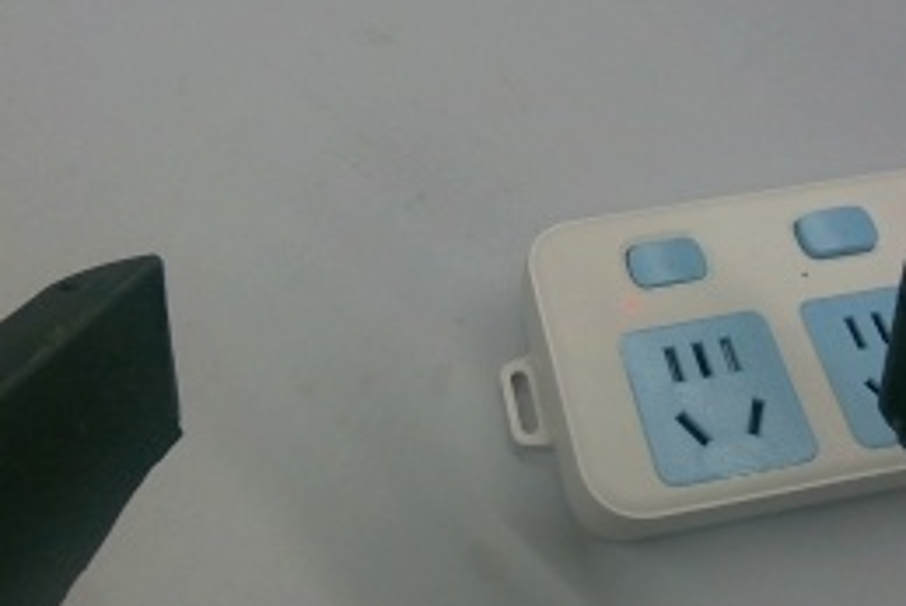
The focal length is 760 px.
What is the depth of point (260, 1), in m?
0.267
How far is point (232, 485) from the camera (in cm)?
18.0
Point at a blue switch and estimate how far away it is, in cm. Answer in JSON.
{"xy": [666, 264], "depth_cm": 17.7}
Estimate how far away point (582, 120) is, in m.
0.238
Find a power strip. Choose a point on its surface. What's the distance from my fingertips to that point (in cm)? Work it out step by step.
Where the fingertips would meet: pixel (520, 296), depth ≈ 11.2 cm
Power strip: pixel (690, 383), depth ≈ 16.2 cm
Ahead = object depth - fingertip depth = 16.2 - 11.2 = 5.0 cm
Right of the fingertips ≈ 4.1 cm
Down from the fingertips ≈ 2.2 cm
Straight-line distance = √(ahead² + right² + down²) = √(5.0² + 4.1² + 2.2²) = 6.8 cm
